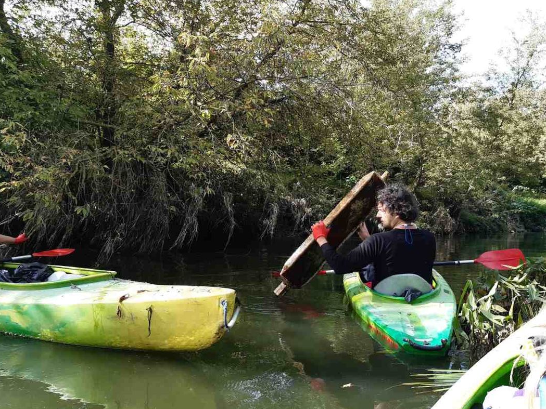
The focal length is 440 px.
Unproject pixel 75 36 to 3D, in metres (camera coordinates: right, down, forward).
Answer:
(-3.49, -2.97, 7.90)

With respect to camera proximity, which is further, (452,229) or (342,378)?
(452,229)

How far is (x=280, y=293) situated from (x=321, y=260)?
1.95ft

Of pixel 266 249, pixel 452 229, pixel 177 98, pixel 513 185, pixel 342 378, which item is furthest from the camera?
pixel 513 185

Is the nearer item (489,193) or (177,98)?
(177,98)

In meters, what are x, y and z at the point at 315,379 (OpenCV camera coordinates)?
(0.32, 1.30, 3.23)

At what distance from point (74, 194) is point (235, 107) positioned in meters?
3.30

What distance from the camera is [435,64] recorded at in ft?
62.0

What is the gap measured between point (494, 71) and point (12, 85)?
25.9 metres

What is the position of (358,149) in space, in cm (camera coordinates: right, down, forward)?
(199, -128, 1020)

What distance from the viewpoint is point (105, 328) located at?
3.64 m

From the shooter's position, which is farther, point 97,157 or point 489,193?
point 489,193

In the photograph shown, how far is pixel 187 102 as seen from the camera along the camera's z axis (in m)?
6.71

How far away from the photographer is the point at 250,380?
3210 millimetres

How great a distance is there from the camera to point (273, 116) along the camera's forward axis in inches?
351

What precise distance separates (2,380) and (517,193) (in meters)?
26.9

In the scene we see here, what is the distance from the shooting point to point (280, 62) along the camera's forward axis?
7.50 m

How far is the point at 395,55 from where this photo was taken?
10.9 metres

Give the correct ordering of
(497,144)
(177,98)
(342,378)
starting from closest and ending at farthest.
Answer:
1. (342,378)
2. (177,98)
3. (497,144)

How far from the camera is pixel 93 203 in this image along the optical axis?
25.2 feet

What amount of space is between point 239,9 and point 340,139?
11.1ft

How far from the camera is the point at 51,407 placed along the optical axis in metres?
2.76

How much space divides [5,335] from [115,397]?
2.00m
